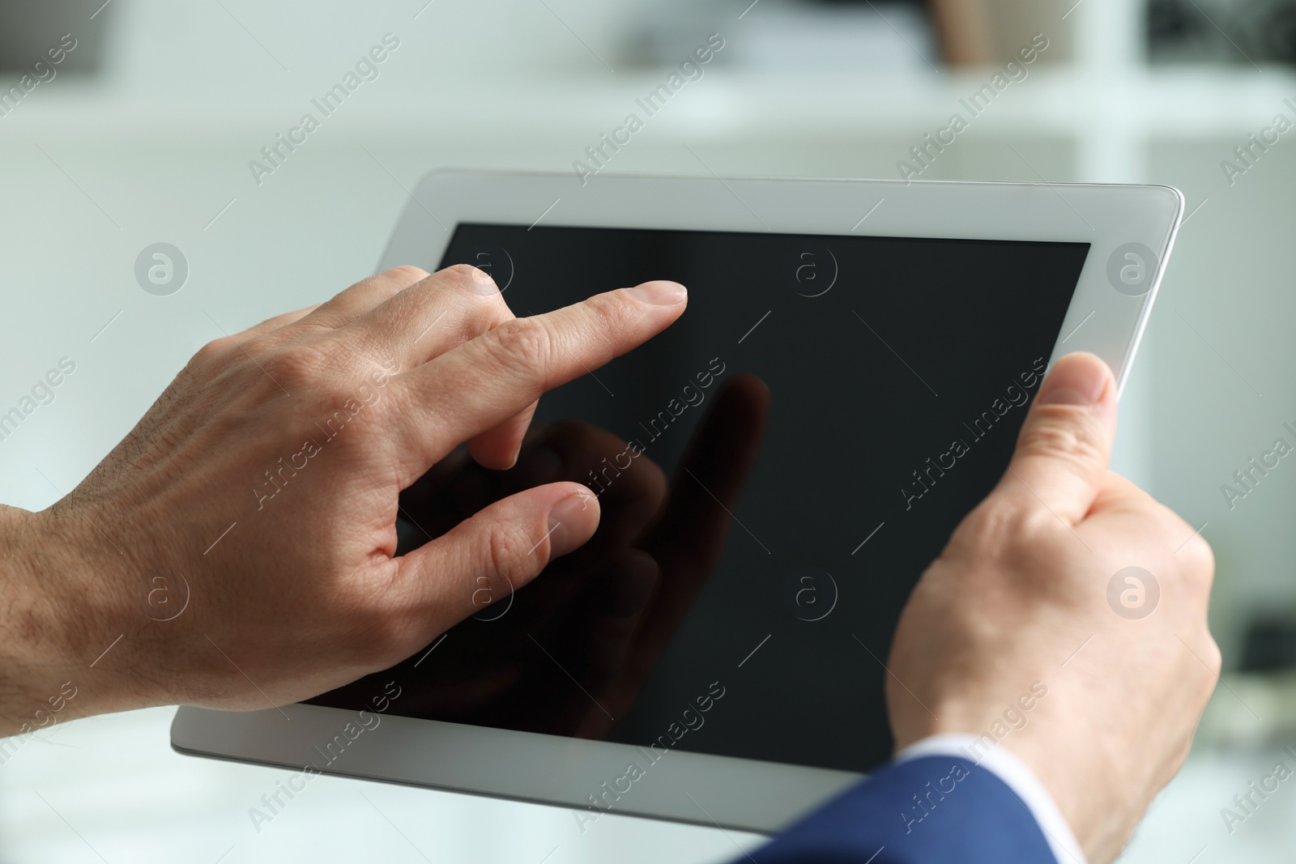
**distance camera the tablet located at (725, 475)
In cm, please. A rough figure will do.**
41 centimeters

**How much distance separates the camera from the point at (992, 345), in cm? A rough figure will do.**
40 centimeters

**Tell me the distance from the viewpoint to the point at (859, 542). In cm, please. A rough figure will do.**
39 centimeters

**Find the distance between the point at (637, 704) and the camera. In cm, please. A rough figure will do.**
39 centimeters

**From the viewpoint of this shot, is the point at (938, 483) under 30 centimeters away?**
no

